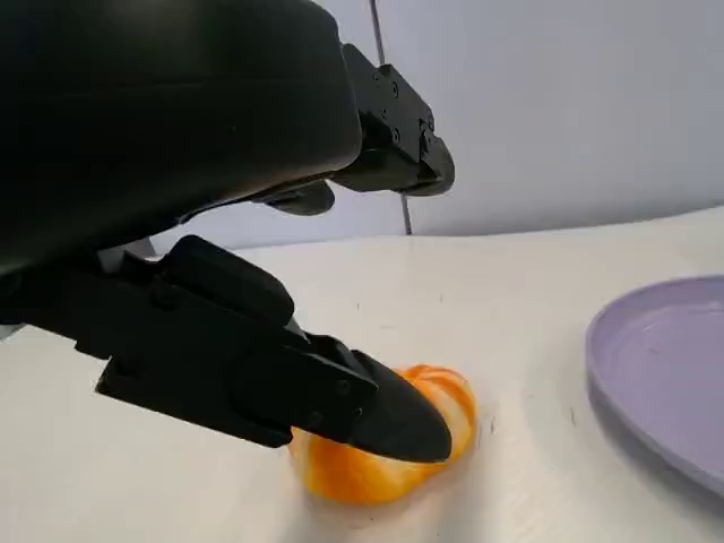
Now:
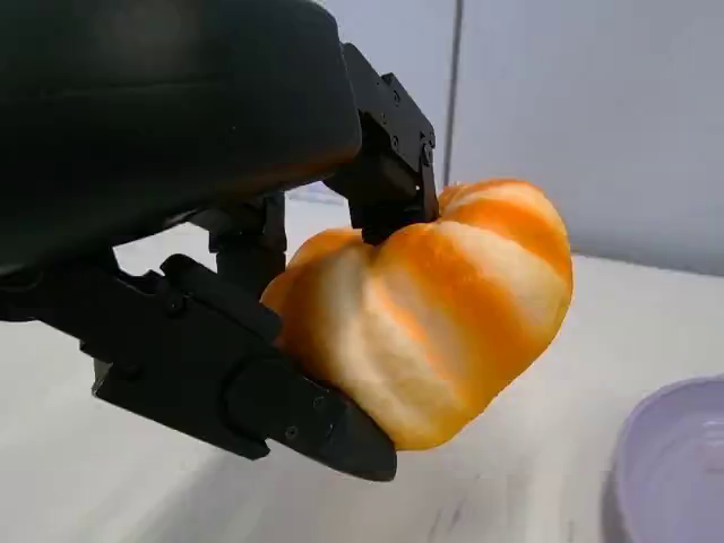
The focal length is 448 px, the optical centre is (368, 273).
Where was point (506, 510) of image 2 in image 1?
[524, 414]
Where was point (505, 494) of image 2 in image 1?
[520, 405]
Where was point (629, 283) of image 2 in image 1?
[568, 240]
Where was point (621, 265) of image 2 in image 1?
[559, 228]
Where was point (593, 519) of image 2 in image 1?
[584, 401]
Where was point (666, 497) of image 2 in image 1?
[628, 372]
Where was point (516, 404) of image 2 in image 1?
[509, 347]
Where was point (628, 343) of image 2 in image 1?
[579, 283]
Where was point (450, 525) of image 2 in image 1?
[489, 434]
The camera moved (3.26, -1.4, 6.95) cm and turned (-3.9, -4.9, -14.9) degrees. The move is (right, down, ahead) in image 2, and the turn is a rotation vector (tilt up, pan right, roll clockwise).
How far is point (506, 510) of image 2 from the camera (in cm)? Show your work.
Match in image 1: (524, 414)
Lens distortion: small
Without the rotation = (524, 414) rotated by (3.9, 4.9, 14.9) degrees = (525, 425)
Shift in y = 425 − 510 = -85 px
Pixels from centre = 425 − 273 = 152 px
Depth = (focal length × move down − pixels from centre × move ahead) ÷ shift = (448 × (-1.4) − 152 × 6.95) ÷ (-85) = (-627.2 − 1056.4) ÷ (-85) = -1683.6 ÷ (-85) = 19.8 cm
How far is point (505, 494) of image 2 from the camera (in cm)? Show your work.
Match in image 1: (520, 405)
Lens distortion: small
Without the rotation = (520, 405) rotated by (3.9, 4.9, 14.9) degrees = (524, 416)
Shift in y = 416 − 494 = -78 px
Pixels from centre = 416 − 273 = 143 px
Depth = (focal length × move down − pixels from centre × move ahead) ÷ shift = (448 × (-1.4) − 143 × 6.95) ÷ (-78) = (-627.2 − 993.85) ÷ (-78) = -1621.05 ÷ (-78) = 20.8 cm
